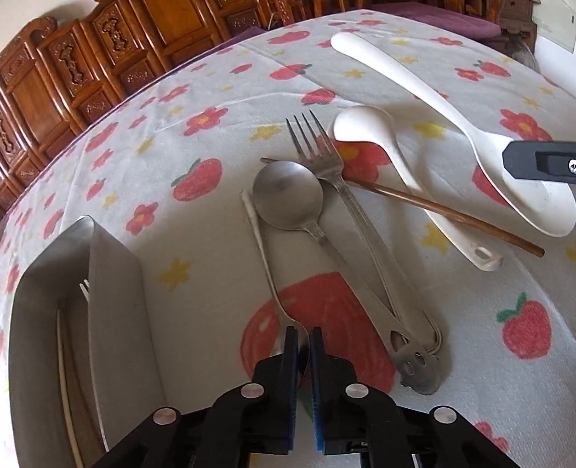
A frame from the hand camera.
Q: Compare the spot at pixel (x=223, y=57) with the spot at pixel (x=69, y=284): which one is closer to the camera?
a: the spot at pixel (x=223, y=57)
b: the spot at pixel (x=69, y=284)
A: b
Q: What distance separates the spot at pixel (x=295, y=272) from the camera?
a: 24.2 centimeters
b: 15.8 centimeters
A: b
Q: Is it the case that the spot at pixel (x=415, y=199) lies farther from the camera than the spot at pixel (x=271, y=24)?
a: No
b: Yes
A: a
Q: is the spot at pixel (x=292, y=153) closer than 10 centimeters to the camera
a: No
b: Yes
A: a
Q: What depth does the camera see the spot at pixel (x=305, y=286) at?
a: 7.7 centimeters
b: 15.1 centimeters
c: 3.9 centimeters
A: b
